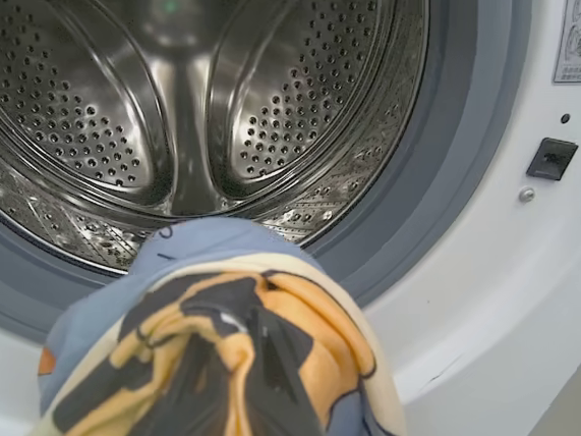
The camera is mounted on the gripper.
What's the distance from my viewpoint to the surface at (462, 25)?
Somewhere near 24.6 cm.

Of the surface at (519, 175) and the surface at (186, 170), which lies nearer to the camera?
The surface at (519, 175) is in front.

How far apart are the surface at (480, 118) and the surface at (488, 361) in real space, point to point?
I'd say 16.3 cm.

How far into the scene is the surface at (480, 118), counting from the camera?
Looks like 26.1 cm.

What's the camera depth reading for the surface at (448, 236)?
The camera is 29.8 cm from the surface at (448, 236).

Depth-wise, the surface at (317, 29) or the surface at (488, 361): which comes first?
The surface at (488, 361) is closest.

